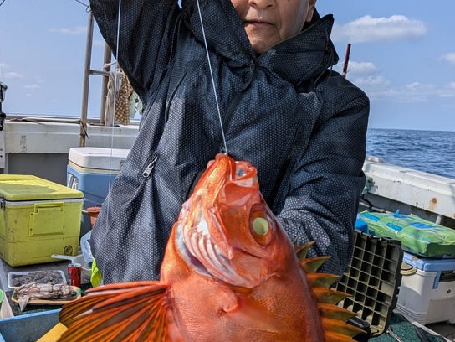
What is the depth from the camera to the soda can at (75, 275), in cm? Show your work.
Opposite edges: (75, 264), (75, 286)
Actual span parallel to the image plane ≈ 10.8 cm
Apparent span = 286 − 264 = 22 px
Focal length ≈ 500 px
Distance = focal length × actual span ÷ apparent span = 500 × 10.8 ÷ 22 = 245.5 cm
